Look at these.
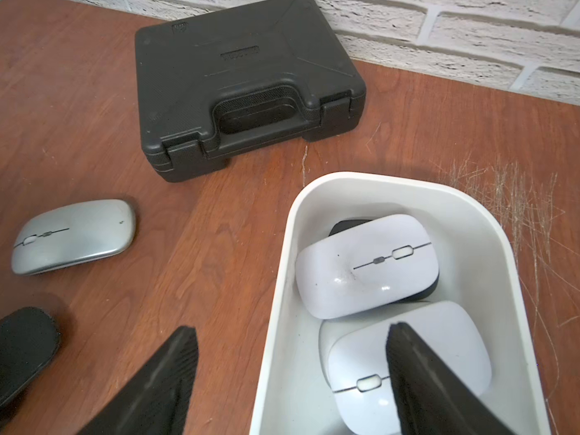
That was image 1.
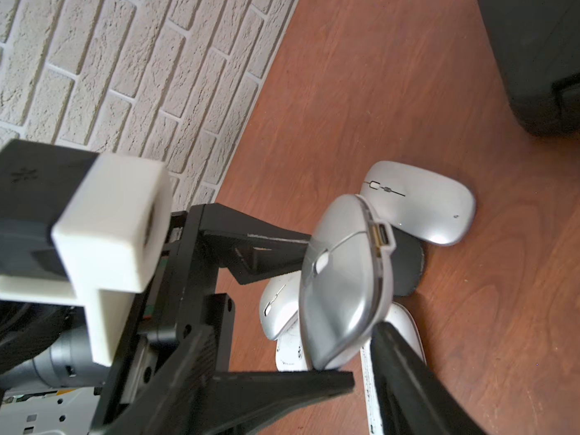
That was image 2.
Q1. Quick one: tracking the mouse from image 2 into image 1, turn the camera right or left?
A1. Left

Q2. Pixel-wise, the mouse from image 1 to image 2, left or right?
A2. Right

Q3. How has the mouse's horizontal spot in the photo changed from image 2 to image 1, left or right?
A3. Left

